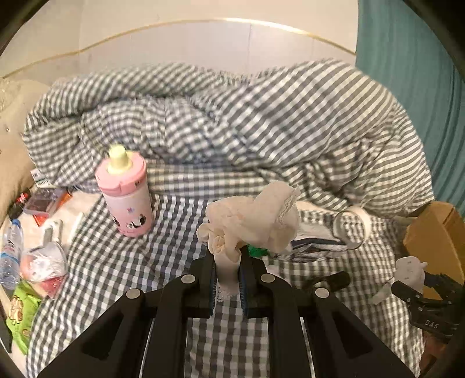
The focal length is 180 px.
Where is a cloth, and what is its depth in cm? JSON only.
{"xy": [265, 221], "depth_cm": 10.0}
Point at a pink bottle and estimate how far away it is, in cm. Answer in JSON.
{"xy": [121, 175], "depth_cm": 21.9}
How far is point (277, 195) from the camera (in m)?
0.107
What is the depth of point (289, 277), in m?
0.252
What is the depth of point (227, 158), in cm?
30.6
